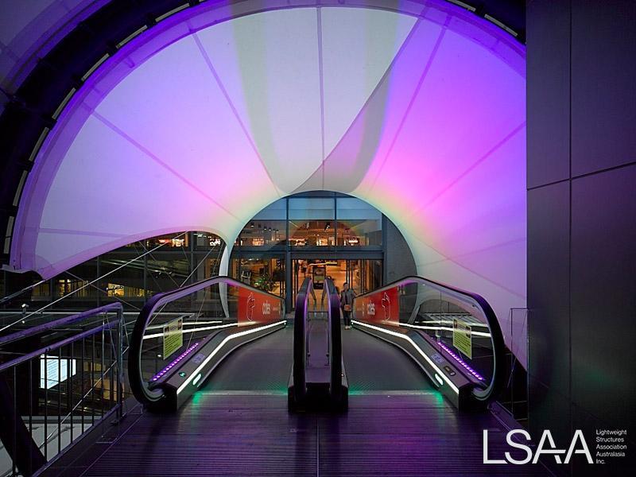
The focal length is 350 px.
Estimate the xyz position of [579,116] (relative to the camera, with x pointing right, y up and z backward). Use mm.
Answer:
(1570, 734, -2123)

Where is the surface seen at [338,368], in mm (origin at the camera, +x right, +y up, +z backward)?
(175, -1124, -3053)

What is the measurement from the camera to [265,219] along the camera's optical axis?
610 inches

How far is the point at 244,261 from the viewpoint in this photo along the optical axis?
1548cm

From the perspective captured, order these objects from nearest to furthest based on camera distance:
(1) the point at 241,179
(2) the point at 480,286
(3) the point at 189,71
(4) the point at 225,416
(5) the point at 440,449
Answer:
(5) the point at 440,449 → (4) the point at 225,416 → (3) the point at 189,71 → (2) the point at 480,286 → (1) the point at 241,179

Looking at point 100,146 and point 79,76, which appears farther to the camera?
point 100,146

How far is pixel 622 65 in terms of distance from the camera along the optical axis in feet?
5.96

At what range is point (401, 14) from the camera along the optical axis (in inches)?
187

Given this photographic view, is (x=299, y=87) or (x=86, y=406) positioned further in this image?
(x=86, y=406)

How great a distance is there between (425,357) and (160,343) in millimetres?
3791

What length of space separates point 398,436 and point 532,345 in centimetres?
123

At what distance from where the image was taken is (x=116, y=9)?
13.6 ft

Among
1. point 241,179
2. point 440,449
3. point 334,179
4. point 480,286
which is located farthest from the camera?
point 334,179

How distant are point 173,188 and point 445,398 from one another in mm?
6721

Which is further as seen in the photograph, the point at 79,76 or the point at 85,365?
the point at 85,365

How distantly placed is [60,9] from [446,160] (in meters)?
6.78

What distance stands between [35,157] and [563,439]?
239 inches

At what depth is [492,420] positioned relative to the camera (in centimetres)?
296

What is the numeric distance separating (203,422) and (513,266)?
547 cm

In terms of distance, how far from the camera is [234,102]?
643 cm

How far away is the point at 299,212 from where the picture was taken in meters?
15.5

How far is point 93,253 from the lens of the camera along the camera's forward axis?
6.23 meters

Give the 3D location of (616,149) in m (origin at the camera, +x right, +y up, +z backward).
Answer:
(1.56, 0.46, -1.85)
